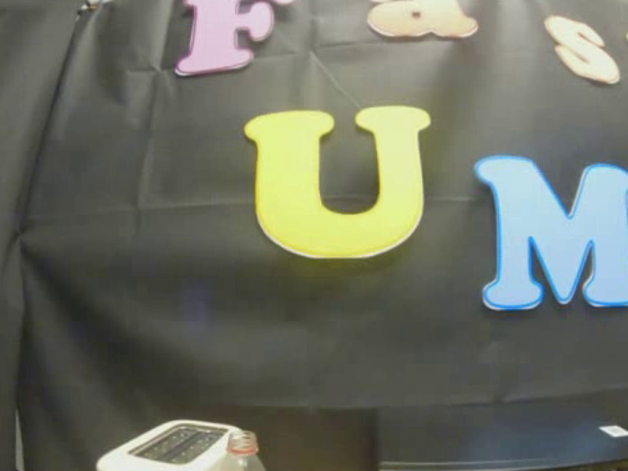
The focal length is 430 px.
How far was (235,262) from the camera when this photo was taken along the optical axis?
2.498 feet

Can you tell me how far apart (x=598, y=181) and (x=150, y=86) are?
103.6 centimetres

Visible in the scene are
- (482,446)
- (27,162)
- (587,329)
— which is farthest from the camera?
(27,162)

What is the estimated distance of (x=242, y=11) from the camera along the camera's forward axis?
1.003m

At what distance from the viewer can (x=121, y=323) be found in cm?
74.7

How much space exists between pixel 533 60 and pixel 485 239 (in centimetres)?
54.8

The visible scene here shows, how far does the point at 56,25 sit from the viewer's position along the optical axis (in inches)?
36.03

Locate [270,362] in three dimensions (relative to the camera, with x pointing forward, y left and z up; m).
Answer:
(0.721, 0.075, -0.257)

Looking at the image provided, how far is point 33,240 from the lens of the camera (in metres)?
0.788

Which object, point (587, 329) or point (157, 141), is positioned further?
point (157, 141)

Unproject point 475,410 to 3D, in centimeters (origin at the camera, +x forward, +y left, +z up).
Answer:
(54.3, -24.8, -27.8)

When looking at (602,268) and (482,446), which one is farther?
(602,268)

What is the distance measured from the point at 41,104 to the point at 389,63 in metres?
0.818

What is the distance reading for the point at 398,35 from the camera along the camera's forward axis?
895 millimetres

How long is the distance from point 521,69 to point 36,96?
1135mm

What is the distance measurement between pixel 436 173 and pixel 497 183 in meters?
0.123

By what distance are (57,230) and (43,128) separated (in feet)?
1.023

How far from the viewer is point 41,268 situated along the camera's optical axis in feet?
2.533

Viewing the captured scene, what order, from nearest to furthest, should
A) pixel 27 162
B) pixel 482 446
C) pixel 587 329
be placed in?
pixel 482 446, pixel 587 329, pixel 27 162

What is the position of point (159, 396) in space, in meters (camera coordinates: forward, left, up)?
(0.720, 0.293, -0.346)

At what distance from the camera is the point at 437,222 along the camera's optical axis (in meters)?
0.764

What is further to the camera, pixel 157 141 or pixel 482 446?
pixel 157 141

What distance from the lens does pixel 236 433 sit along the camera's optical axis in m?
0.538
